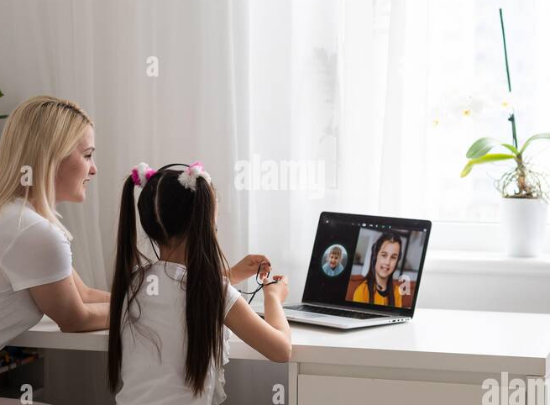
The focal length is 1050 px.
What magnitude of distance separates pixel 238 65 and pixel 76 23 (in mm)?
441

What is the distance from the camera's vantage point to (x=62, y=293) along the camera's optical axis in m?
2.09

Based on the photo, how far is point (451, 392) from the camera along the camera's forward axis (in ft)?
6.31

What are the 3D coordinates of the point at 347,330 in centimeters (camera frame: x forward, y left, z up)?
(215, -15, -26)

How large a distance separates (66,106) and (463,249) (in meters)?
1.09

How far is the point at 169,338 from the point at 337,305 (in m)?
0.50

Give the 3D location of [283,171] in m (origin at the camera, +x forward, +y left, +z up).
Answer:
(2.52, -0.02, 0.07)

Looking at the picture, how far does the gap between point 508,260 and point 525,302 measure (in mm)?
110

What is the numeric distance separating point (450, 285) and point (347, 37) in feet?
2.16

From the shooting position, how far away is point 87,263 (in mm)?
2619

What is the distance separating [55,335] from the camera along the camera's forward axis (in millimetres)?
2161

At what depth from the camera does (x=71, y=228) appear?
2.64 metres

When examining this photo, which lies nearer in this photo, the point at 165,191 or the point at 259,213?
the point at 165,191

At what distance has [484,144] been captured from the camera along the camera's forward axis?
258cm

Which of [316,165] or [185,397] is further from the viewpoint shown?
[316,165]

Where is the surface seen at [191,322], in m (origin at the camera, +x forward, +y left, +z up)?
(1.94, 0.15, -0.22)

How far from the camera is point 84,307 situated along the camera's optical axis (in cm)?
215

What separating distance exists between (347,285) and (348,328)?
0.68 feet

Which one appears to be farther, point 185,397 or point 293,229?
point 293,229

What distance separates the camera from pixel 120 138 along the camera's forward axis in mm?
2633

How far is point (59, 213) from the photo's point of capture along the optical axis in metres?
2.68
